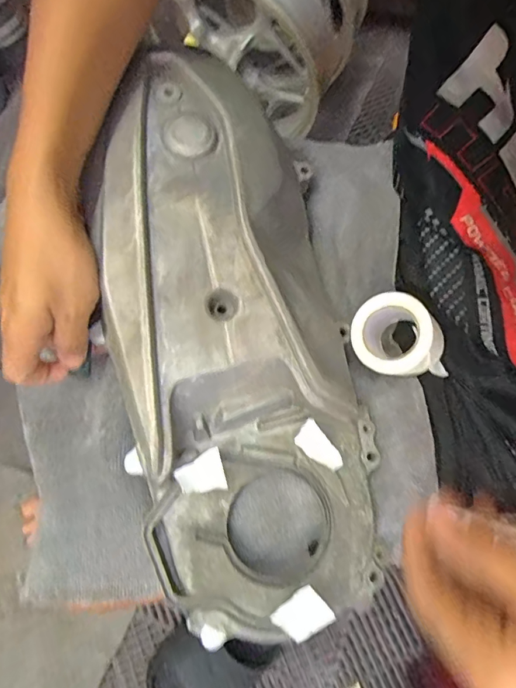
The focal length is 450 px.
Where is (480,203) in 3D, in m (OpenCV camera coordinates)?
(0.153, -0.097, 0.310)

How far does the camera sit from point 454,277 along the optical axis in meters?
0.34

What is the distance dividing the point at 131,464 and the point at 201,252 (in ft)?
0.49

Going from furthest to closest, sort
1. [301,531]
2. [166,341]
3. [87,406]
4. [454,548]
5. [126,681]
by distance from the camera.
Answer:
1. [126,681]
2. [87,406]
3. [301,531]
4. [166,341]
5. [454,548]

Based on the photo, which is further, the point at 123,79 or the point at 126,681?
the point at 126,681

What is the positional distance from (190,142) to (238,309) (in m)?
0.11

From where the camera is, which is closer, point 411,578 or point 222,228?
point 411,578

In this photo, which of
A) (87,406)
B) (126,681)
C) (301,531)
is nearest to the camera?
(301,531)

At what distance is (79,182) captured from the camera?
0.30 metres

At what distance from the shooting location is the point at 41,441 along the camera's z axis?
0.36 meters

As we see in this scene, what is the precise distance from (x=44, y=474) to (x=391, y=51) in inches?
41.68

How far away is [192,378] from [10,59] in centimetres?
115.6

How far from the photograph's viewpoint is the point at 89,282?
0.984 ft

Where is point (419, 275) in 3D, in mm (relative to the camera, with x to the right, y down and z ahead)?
(134, -57, 375)

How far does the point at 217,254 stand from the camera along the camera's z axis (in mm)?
297

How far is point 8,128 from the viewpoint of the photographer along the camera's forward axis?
0.98 metres

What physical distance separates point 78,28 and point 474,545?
0.36 m

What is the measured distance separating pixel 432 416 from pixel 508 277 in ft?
0.37

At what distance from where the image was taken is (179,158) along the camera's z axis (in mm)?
297

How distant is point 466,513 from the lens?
13.41 inches

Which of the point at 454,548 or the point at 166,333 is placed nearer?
the point at 454,548

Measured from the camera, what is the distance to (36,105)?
26.5 cm

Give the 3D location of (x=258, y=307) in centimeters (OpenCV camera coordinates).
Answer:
(0.0, -2.4, 29.8)
